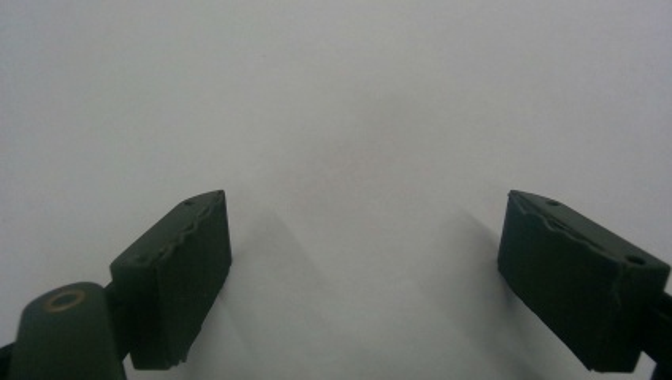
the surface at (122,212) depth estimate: 10.9cm.
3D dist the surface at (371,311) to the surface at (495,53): 11.9cm.
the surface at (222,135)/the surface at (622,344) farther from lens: The surface at (222,135).
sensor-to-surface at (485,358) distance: 8.9cm.
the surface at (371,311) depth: 9.5cm.
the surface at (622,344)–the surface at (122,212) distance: 13.0cm.
